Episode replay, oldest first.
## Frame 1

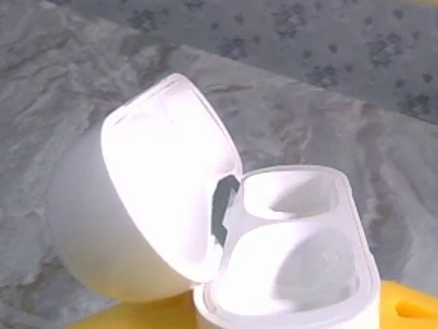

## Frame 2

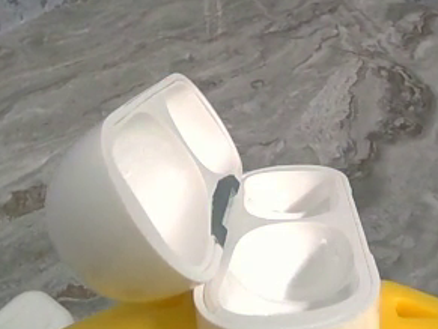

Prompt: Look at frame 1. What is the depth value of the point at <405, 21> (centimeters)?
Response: 64.2 cm

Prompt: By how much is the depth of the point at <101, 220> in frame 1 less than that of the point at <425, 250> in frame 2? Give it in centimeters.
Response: 32.9 cm

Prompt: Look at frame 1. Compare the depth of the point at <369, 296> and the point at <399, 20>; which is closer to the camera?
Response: the point at <369, 296>

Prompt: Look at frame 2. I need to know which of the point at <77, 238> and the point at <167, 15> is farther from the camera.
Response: the point at <167, 15>

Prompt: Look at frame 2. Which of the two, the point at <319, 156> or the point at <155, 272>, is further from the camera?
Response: the point at <319, 156>

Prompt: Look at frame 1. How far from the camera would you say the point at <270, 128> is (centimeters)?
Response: 56.8 cm

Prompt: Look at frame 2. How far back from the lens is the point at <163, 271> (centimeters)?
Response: 6.7 cm

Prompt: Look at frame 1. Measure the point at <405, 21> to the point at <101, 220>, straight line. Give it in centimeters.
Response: 64.0 cm

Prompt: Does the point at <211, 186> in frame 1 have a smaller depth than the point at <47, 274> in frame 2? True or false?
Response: true

